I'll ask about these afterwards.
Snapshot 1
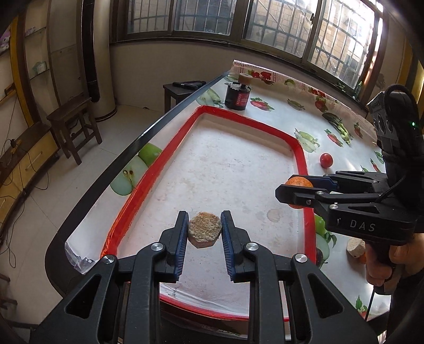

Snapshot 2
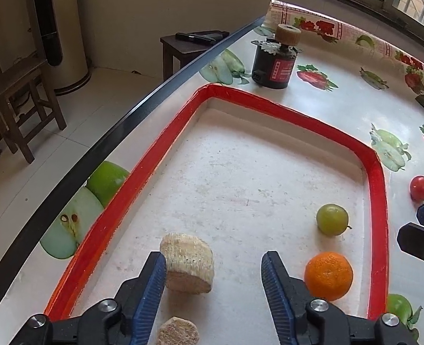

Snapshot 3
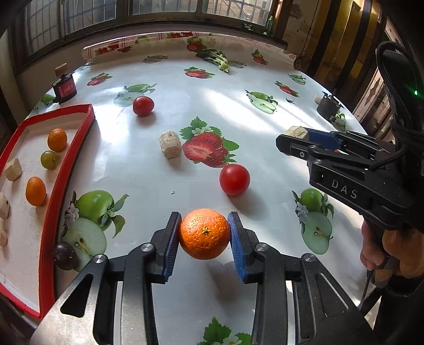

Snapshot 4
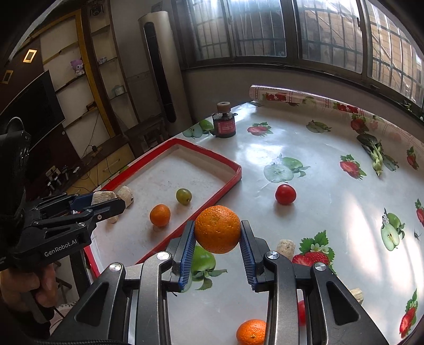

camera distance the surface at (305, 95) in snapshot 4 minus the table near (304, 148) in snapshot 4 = 66 millimeters
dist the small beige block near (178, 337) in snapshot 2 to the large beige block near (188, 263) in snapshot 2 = 44 millimeters
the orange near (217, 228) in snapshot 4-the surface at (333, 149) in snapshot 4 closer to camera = the orange near (217, 228) in snapshot 4
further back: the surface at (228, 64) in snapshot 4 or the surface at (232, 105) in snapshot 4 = the surface at (232, 105) in snapshot 4
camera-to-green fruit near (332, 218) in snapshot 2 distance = 179 millimeters
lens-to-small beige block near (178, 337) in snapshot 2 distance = 117 millimeters
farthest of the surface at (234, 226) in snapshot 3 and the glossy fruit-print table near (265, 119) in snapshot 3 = the glossy fruit-print table near (265, 119) in snapshot 3
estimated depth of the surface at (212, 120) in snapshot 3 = 243 millimeters
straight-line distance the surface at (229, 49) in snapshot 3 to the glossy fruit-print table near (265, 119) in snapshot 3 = 451 millimeters
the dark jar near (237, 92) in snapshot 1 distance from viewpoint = 347 millimeters
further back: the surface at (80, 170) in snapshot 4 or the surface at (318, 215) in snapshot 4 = the surface at (80, 170) in snapshot 4
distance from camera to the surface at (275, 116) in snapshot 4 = 490 millimeters
